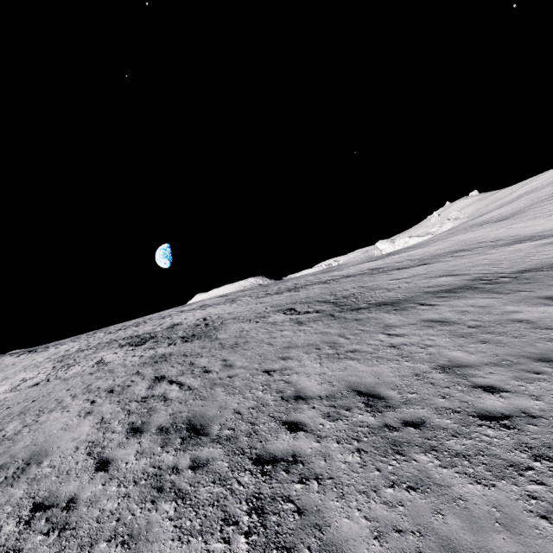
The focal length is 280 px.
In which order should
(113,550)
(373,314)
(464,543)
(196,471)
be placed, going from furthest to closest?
1. (373,314)
2. (196,471)
3. (113,550)
4. (464,543)

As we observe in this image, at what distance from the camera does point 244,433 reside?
5945mm

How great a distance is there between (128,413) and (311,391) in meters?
5.53

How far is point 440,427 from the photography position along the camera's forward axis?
493cm

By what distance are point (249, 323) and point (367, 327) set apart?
860cm

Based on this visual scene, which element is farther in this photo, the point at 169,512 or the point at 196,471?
the point at 196,471

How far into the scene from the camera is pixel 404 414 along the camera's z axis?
5.48 m

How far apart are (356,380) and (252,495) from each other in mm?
3903

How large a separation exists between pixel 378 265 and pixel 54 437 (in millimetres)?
34798

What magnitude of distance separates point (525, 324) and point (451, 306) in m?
3.45

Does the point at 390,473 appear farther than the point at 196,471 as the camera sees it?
No

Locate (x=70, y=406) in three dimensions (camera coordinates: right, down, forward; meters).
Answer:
(-7.45, 4.70, 9.99)

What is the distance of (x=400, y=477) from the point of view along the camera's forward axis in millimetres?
4066

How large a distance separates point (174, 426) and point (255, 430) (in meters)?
2.27

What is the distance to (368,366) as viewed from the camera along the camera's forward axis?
7.90 m

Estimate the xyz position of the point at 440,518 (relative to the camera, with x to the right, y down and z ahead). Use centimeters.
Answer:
(200, 295, 338)

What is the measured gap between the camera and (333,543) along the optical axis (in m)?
3.34

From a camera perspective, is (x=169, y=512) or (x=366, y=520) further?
(x=169, y=512)

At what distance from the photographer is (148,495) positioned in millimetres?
4719

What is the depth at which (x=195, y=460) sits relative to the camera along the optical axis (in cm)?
537

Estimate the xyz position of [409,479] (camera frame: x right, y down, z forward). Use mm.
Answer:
(1916, 2939, 3994)

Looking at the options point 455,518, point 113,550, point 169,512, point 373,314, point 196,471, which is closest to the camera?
point 455,518

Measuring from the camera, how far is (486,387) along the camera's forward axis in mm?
5824
